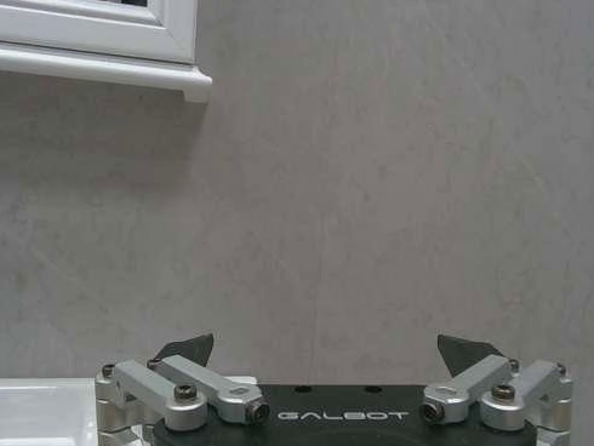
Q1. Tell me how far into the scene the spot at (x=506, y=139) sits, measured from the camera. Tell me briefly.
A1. The spot at (x=506, y=139) sits 0.700 meters from the camera.

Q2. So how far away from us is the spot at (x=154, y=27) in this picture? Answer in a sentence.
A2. The distance between the camera and the spot at (x=154, y=27) comes out to 0.476 meters.

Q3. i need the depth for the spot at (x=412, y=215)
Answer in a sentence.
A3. The camera sees the spot at (x=412, y=215) at a depth of 0.682 meters.

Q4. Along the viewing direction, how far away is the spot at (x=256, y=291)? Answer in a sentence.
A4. Relative to the camera, the spot at (x=256, y=291) sits at a depth of 0.647 meters.

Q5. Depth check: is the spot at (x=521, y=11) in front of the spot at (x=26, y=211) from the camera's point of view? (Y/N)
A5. N

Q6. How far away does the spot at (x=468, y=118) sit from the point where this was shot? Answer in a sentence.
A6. From the viewpoint of this photo, the spot at (x=468, y=118) is 0.683 meters away.

